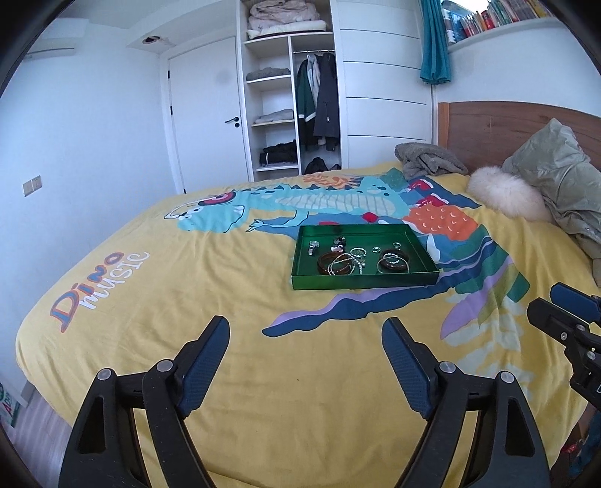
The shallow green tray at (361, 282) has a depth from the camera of 43.1 centimetres.
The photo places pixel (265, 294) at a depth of 44.3 centimetres.
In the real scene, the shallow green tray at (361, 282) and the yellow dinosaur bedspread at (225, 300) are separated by 26.6 centimetres, point to point.
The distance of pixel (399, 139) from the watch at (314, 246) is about 145.0 centimetres.
